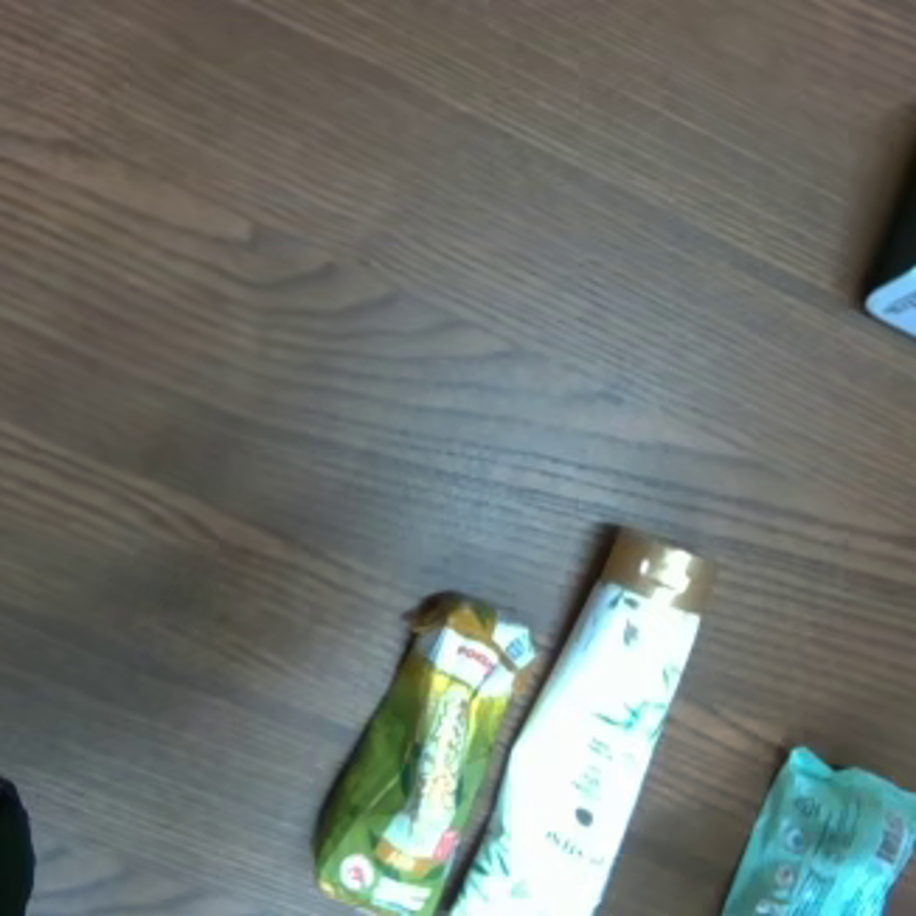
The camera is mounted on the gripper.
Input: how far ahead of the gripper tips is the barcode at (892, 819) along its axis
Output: The barcode at (892, 819): 0.267 metres.
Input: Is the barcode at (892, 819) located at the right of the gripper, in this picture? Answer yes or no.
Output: Yes.
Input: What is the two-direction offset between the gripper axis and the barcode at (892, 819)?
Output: Move the gripper 0.198 metres right and 0.265 metres down.
